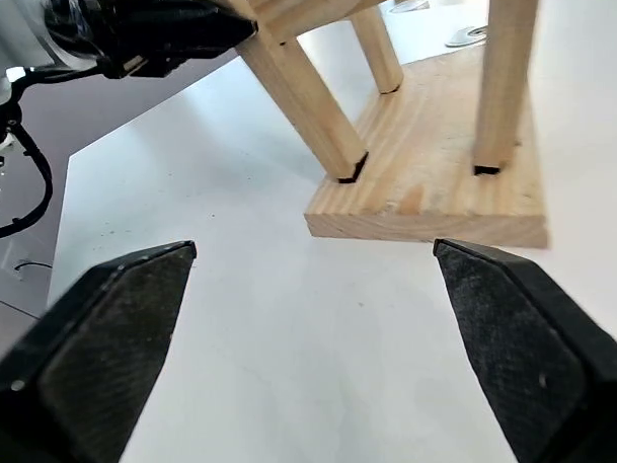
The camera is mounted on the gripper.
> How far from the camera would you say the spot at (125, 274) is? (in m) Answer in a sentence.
Seen from the camera, the spot at (125, 274) lies at a depth of 0.066 m.
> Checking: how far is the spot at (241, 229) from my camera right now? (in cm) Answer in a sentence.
Along the camera's viewing axis, the spot at (241, 229) is 27.1 cm out.
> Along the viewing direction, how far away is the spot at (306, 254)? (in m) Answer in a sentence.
The estimated depth of the spot at (306, 254) from the camera is 0.217 m.
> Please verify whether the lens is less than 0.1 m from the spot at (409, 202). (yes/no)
no
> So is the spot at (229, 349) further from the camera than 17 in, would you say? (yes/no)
no
